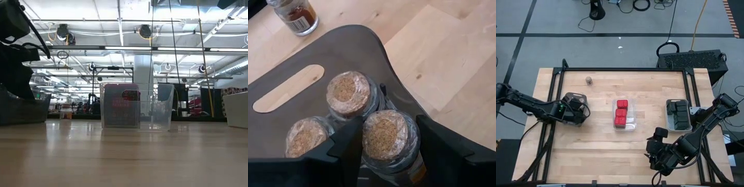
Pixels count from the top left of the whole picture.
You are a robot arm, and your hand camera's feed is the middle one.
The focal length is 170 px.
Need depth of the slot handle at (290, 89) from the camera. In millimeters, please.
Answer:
around 197 mm
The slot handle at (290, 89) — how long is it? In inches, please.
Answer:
around 3.6 in
